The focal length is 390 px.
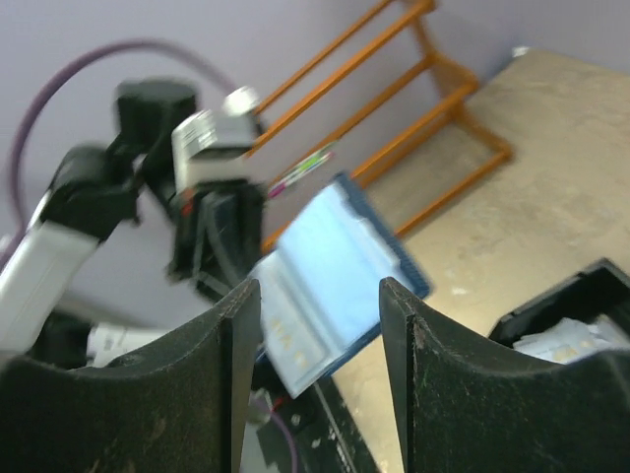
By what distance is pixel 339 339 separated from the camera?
0.862ft

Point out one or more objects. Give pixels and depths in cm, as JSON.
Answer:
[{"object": "pale credit card", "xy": [288, 332], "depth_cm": 29.2}, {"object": "card holder", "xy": [330, 262], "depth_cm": 26.4}]

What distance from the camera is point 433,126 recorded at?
786 millimetres

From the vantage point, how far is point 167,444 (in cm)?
6.5

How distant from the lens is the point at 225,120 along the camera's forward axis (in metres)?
0.27

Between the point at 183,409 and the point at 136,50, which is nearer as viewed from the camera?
the point at 183,409

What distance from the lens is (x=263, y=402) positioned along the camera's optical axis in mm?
685

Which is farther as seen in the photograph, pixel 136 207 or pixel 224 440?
pixel 136 207

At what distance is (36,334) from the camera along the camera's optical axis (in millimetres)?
406

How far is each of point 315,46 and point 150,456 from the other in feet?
2.30

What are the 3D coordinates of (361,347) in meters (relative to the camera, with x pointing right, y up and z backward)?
(0.027, -0.070, -0.256)

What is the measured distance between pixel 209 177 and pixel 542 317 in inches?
17.10

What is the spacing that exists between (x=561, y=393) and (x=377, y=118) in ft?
2.43

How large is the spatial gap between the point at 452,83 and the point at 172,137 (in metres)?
0.50

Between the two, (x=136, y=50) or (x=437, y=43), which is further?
(x=437, y=43)

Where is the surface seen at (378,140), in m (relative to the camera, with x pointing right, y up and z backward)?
(0.112, 0.199, -0.762)

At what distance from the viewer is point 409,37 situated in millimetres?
684

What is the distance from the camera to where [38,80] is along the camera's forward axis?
1.799 ft
